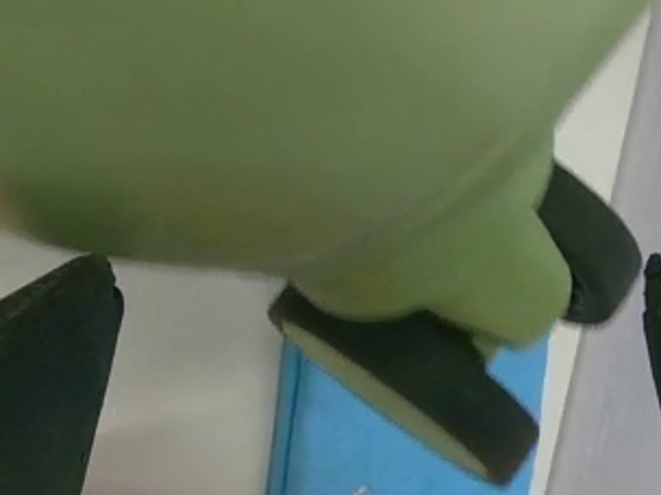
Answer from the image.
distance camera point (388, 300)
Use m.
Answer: approximately 0.133 meters
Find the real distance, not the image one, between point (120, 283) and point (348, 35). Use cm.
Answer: approximately 25.4 centimeters
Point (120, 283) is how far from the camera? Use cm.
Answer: approximately 33.3 centimeters
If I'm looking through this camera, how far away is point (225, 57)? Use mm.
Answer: approximately 91 millimeters
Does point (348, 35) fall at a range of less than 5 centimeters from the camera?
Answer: no
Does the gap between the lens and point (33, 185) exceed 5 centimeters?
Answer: yes
